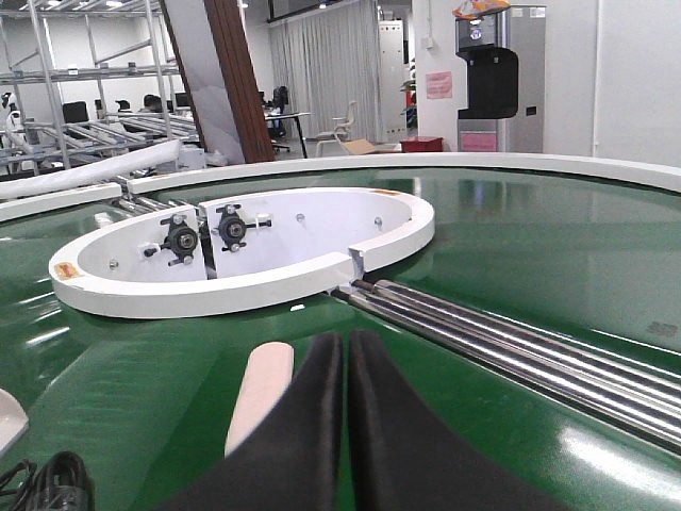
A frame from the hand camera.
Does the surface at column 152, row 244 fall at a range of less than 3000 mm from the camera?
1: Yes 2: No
1: Yes
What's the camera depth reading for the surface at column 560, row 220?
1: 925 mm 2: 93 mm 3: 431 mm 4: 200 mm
1: 925 mm
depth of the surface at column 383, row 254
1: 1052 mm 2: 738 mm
2: 738 mm
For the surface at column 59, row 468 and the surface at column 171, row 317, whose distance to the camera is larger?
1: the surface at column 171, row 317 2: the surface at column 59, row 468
1: the surface at column 171, row 317
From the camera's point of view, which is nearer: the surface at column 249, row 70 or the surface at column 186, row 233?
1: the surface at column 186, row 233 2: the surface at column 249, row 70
1: the surface at column 186, row 233
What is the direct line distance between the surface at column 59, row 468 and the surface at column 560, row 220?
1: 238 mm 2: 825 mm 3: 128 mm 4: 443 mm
2: 825 mm
